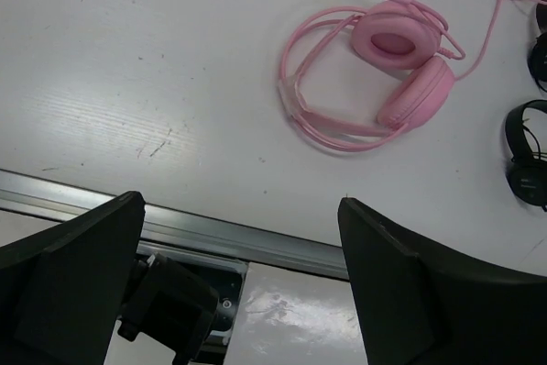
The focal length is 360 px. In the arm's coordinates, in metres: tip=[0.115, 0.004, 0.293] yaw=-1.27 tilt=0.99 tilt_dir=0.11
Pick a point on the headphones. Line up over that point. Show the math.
Headphones: pixel (397, 34)
Where the gripper would land: (182, 192)
Gap right in the image ≈ 0.241 m
Gap up in the image ≈ 0.190 m
Image right, in the arm's axes = (cos(yaw), sin(yaw)) = (cos(-1.27), sin(-1.27)) = (0.296, -0.955)
Image up, in the arm's axes = (-sin(yaw), cos(yaw)) = (0.955, 0.296)
Move = gap right * image right + gap up * image up = 0.241 * (0.296, -0.955) + 0.190 * (0.955, 0.296) = (0.253, -0.174) m
New position = tip + move = (0.115, 0.004) + (0.253, -0.174) = (0.368, -0.170) m
Length of the move = sqrt(0.253^2 + (-0.174)^2) = 0.307 m
Already lined up (within 0.02 m)? 0.307 >= 0.02, so no
